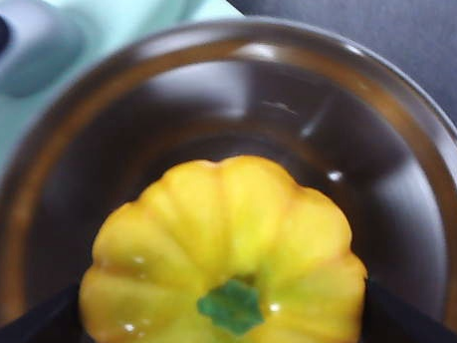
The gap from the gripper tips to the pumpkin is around 2.7 cm.
